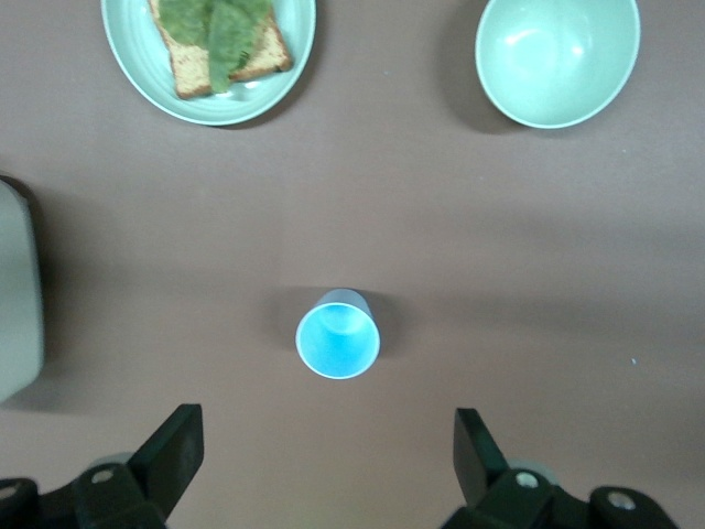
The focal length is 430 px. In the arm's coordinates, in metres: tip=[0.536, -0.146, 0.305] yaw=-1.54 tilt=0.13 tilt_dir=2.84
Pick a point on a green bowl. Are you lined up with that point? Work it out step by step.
Green bowl: at (554, 60)
Spot straight below the gripper: (358, 267)
Offset right in the image ≈ 0.190 m
Offset up in the image ≈ 0.202 m
Image right, in the arm's axes = (cos(yaw), sin(yaw)) = (cos(-1.54), sin(-1.54)) = (0.031, -1.000)
Image up, in the arm's axes = (-sin(yaw), cos(yaw)) = (1.000, 0.031)
Move = offset right × image right + offset up × image up = 0.190 × (0.031, -1.000) + 0.202 × (1.000, 0.031) = (0.208, -0.184) m
Goal = tip + move = (0.536, -0.146) + (0.208, -0.184) = (0.744, -0.330) m
Length of the move = √(0.208² + (-0.184)²) = 0.278 m
Lined up (within 0.02 m)? 0.278 ≥ 0.02, so no
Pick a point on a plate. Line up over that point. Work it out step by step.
Plate: at (136, 41)
Spot straight below the gripper: (358, 267)
Offset right in the image ≈ -0.211 m
Offset up in the image ≈ 0.231 m
Image right, in the arm's axes = (cos(yaw), sin(yaw)) = (cos(-1.54), sin(-1.54)) = (0.031, -1.000)
Image up, in the arm's axes = (-sin(yaw), cos(yaw)) = (1.000, 0.031)
Move = offset right × image right + offset up × image up = -0.211 × (0.031, -1.000) + 0.231 × (1.000, 0.031) = (0.224, 0.218) m
Goal = tip + move = (0.536, -0.146) + (0.224, 0.218) = (0.760, 0.072) m
Length of the move = √(0.224² + 0.218²) = 0.313 m
Lined up to begin with (within 0.02 m)? 0.313 ≥ 0.02, so no
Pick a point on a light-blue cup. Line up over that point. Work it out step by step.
Light-blue cup: at (336, 333)
Spot straight below the gripper: (358, 267)
Offset right in the image ≈ -0.026 m
Offset up in the image ≈ -0.074 m
Image right, in the arm's axes = (cos(yaw), sin(yaw)) = (cos(-1.54), sin(-1.54)) = (0.031, -1.000)
Image up, in the arm's axes = (-sin(yaw), cos(yaw)) = (1.000, 0.031)
Move = offset right × image right + offset up × image up = -0.026 × (0.031, -1.000) + (-0.074) × (1.000, 0.031) = (-0.075, 0.024) m
Goal = tip + move = (0.536, -0.146) + (-0.075, 0.024) = (0.461, -0.122) m
Length of the move = √((-0.075)² + 0.024²) = 0.079 m
Lined up to begin with (within 0.02 m)? 0.079 ≥ 0.02, so no
